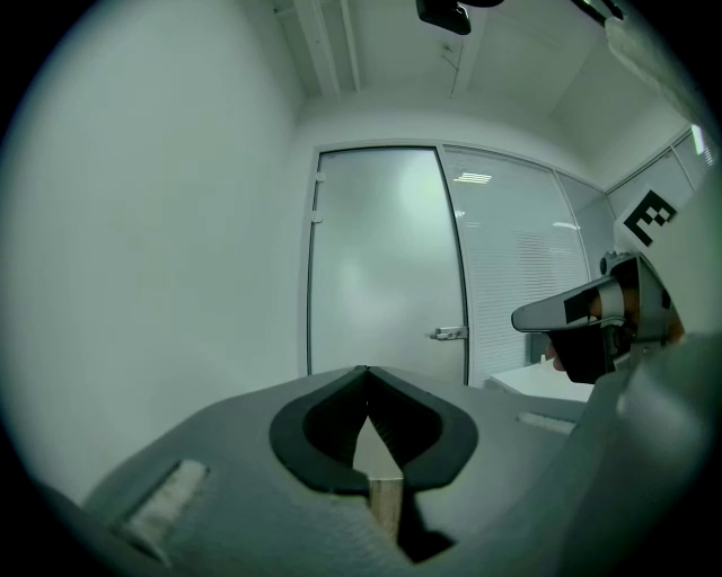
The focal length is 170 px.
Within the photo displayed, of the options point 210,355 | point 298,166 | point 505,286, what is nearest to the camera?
point 210,355

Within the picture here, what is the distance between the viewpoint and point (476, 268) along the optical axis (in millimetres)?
858

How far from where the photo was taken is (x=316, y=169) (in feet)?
3.468

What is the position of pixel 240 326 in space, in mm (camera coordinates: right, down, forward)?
(-580, 199, 695)

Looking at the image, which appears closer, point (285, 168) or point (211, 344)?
point (211, 344)

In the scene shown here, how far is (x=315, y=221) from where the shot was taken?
1.004 m

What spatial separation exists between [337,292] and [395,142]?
1177 millimetres

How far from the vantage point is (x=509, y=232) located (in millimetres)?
872

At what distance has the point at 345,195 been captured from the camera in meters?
1.021

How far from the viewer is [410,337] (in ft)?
2.793

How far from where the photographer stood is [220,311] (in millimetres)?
590

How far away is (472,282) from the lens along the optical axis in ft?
2.761

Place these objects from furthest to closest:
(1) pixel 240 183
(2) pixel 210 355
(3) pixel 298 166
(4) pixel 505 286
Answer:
(3) pixel 298 166
(4) pixel 505 286
(1) pixel 240 183
(2) pixel 210 355

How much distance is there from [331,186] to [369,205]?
31.3cm

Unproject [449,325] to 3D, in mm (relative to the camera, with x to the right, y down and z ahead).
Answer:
(463, 218, 840)

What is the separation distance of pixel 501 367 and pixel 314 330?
3.587 feet

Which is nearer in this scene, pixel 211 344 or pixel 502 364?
pixel 211 344

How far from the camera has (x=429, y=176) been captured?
39.02 inches

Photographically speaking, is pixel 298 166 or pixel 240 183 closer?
pixel 240 183

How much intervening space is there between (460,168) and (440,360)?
1.269 m

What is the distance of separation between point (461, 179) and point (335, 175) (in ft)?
2.855

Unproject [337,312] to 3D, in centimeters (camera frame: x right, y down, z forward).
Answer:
(-13.6, 15.4, 90.6)

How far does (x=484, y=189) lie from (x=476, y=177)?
0.369ft
